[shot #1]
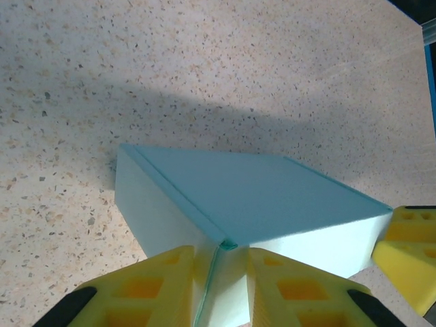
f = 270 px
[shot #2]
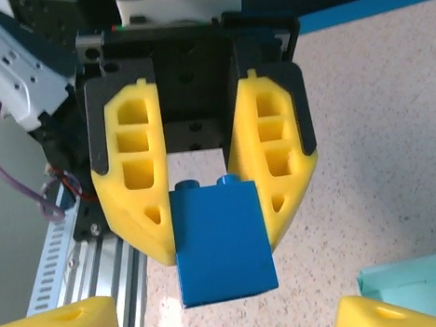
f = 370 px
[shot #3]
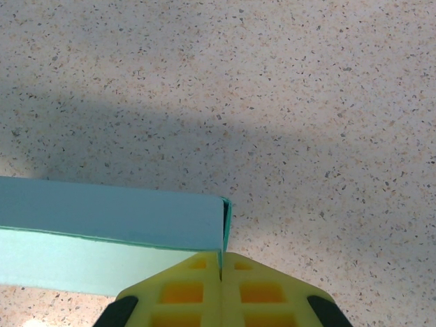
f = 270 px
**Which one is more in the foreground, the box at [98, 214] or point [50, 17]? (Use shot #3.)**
box at [98, 214]

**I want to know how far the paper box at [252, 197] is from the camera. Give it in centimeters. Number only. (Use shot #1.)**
12.9

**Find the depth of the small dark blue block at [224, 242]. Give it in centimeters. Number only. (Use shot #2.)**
12.0

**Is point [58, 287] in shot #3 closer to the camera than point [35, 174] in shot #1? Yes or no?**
yes

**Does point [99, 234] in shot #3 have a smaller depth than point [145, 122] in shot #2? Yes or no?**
yes

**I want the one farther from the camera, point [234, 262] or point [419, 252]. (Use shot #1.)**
point [419, 252]

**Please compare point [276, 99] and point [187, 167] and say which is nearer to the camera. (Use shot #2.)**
point [276, 99]

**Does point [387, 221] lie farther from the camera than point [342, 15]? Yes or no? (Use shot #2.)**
no

